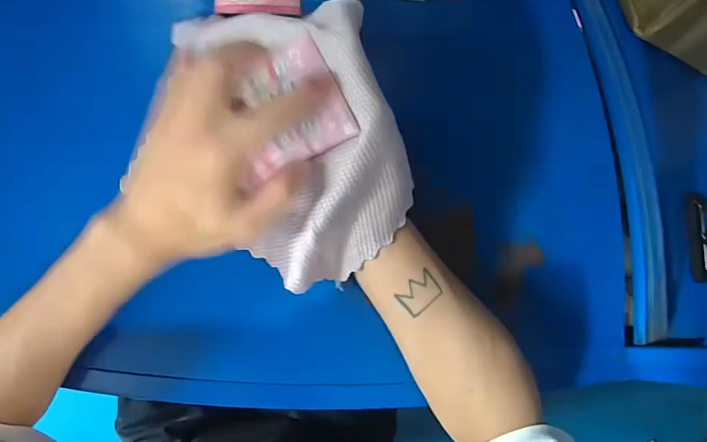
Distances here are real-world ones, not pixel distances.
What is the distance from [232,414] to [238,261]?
0.965 ft

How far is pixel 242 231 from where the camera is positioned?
0.26 meters

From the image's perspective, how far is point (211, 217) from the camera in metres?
0.25

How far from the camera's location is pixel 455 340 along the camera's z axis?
294mm

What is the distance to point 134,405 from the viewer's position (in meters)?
0.49

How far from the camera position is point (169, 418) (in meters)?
0.49

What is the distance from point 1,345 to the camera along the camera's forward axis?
0.706 feet

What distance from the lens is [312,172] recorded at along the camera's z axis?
290mm

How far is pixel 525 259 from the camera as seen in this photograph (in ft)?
1.26

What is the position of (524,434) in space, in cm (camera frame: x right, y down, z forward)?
(13.6, 14.9, 28.0)

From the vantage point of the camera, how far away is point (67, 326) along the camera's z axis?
222 millimetres

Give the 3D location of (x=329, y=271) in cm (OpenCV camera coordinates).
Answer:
(-1.8, 3.7, 32.5)

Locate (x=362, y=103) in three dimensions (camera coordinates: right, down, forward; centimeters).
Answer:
(0.8, -7.4, 27.5)
